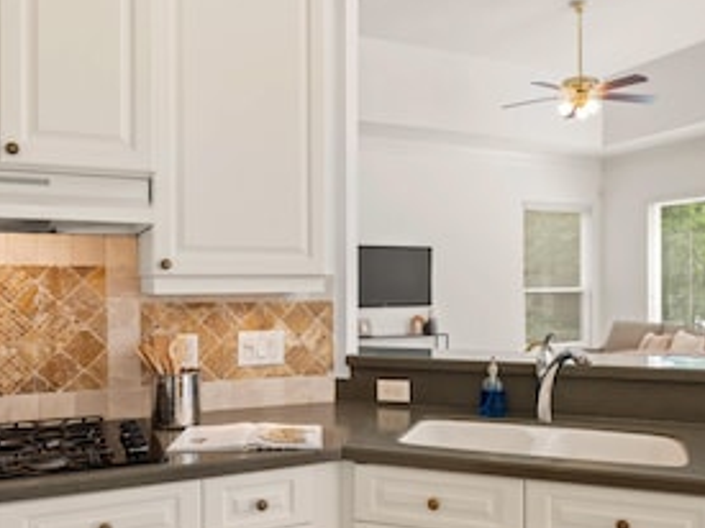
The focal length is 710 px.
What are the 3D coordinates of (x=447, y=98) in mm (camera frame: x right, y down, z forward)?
(918, -1581, 6871)

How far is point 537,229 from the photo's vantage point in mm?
8141

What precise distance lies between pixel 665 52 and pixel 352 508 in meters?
6.34

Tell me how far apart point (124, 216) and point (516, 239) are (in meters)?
6.30

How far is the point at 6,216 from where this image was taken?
5.99 ft

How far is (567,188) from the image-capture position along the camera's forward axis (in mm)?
8267

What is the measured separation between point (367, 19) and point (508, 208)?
2803 millimetres

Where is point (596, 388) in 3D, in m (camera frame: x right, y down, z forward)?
(0.79, 0.40, 2.27)

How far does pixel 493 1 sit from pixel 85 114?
429 centimetres

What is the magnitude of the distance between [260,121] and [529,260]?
6.25 m

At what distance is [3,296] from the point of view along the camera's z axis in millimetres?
2176

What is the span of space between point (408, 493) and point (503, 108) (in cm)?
576

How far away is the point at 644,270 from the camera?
801cm

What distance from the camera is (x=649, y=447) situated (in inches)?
80.1

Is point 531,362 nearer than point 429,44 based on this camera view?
Yes

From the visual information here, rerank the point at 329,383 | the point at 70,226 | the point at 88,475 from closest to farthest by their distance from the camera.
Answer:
the point at 88,475 < the point at 70,226 < the point at 329,383

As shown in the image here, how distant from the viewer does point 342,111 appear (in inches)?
105

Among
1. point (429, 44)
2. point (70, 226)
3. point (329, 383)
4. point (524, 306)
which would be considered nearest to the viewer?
point (70, 226)

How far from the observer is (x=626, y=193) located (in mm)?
8251

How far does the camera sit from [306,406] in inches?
100

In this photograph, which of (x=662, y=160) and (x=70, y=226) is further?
(x=662, y=160)

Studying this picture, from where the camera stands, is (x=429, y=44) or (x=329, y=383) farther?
(x=429, y=44)

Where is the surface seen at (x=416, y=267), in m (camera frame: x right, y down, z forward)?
(0.64, 0.05, 7.00)
